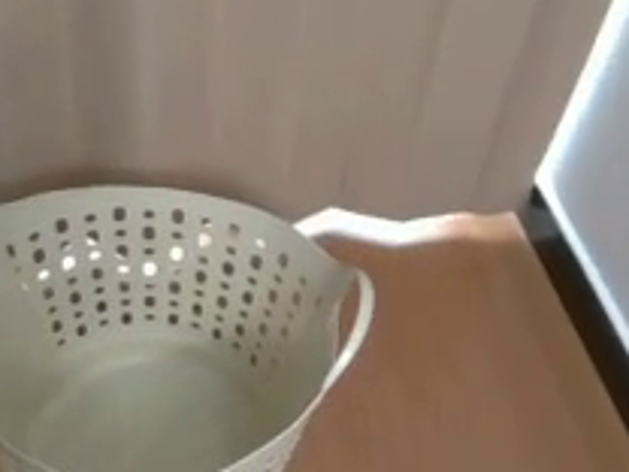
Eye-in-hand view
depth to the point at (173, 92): 1173 mm
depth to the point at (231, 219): 1127 mm
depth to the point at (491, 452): 1279 mm
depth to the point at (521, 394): 1341 mm
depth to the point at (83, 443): 1209 mm
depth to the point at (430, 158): 1371 mm
